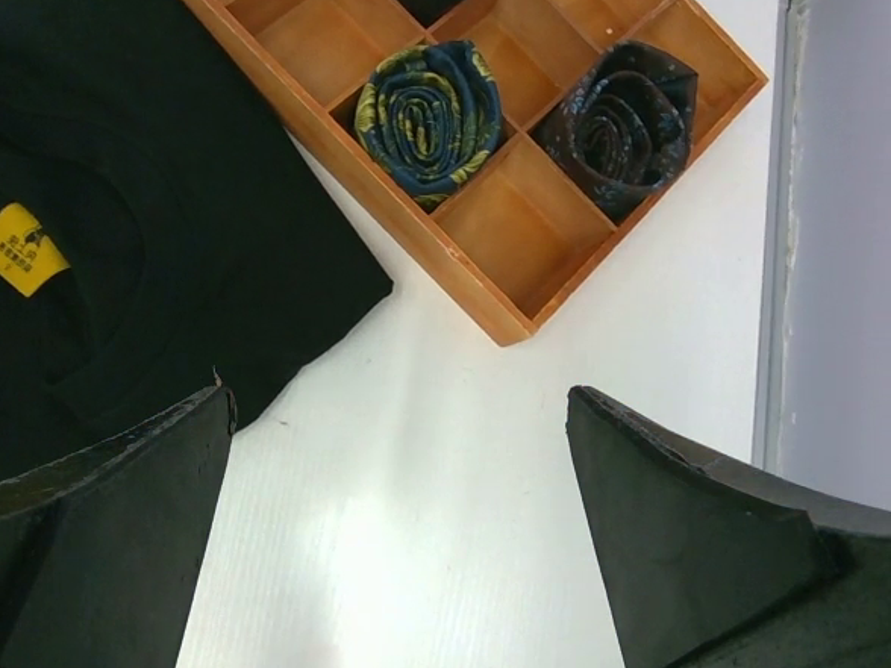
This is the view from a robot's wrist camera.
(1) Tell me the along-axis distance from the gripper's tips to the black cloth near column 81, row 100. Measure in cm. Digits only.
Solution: 22.2
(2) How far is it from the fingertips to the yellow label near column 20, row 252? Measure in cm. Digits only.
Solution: 24.2
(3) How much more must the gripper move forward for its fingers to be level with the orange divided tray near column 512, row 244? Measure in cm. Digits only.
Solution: 20.9
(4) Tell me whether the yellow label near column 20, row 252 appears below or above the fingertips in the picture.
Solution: above
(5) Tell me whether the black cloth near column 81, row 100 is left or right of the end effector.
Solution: left
